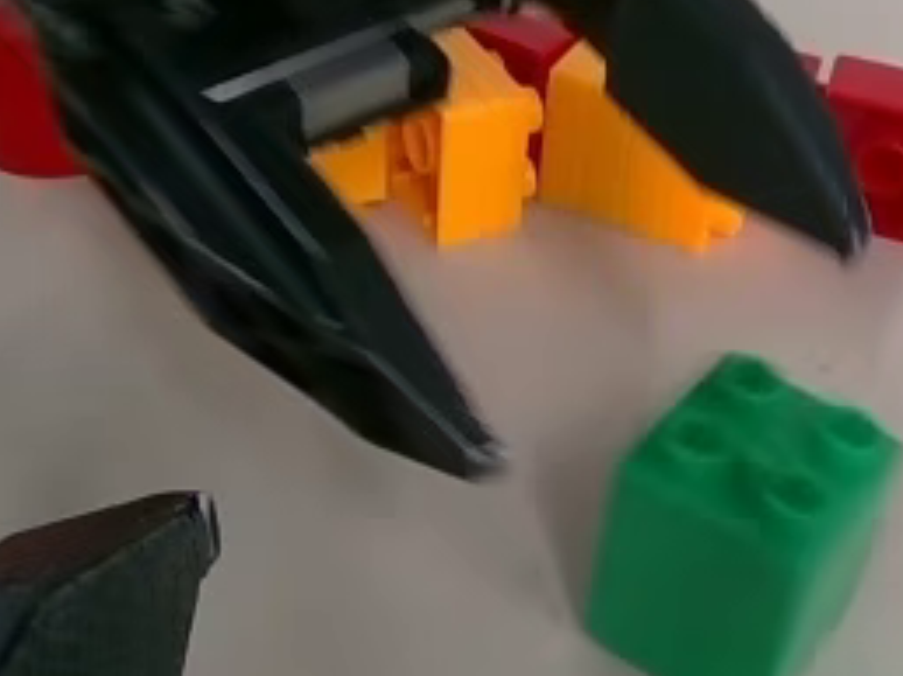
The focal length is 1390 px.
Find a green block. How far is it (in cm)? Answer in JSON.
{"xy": [740, 537], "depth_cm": 18.2}
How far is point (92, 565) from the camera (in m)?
0.080
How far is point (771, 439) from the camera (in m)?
0.191
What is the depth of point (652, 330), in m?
0.261
